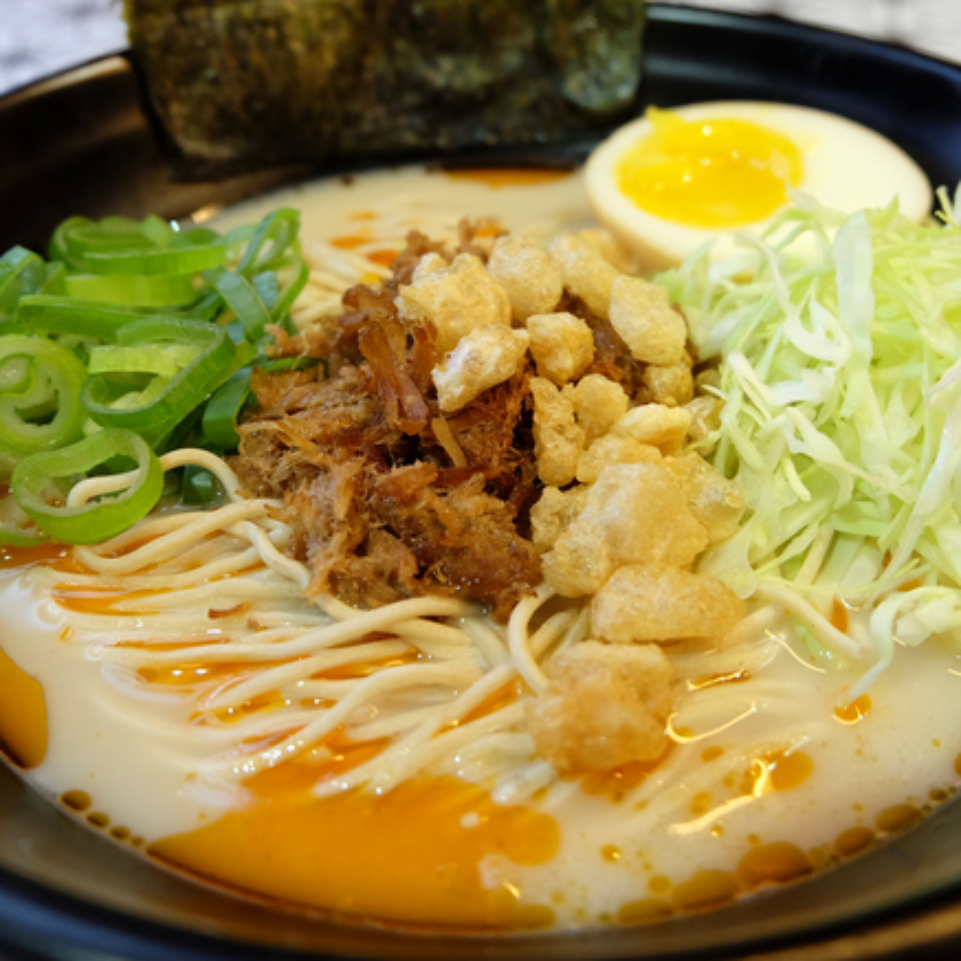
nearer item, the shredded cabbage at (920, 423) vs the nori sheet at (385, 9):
The shredded cabbage
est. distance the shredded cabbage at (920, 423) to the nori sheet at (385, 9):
5.3 inches
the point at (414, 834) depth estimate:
5.4 inches
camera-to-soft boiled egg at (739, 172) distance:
8.7 inches
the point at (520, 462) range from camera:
6.3 inches
